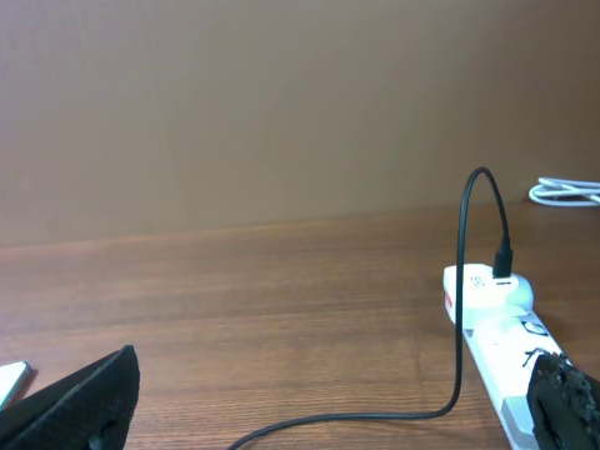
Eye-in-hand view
<question>depth of pixel (248, 374)
(in millimetres) A rough figure will do.</question>
<answer>358 mm</answer>
<question>depth of pixel (23, 423)
(in millimetres) A rough figure will do.</question>
<answer>65 mm</answer>
<question>depth of pixel (599, 66)
(in millimetres) A rough figure will do.</question>
<answer>522 mm</answer>
<question>depth of pixel (1, 75)
(in millimetres) A rough figure will do.</question>
<answer>569 mm</answer>
